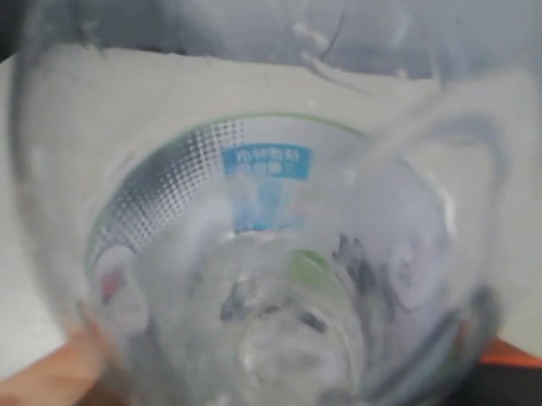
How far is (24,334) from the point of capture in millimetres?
420

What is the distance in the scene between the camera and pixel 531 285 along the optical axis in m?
0.389

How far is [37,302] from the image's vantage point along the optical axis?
17.46 inches

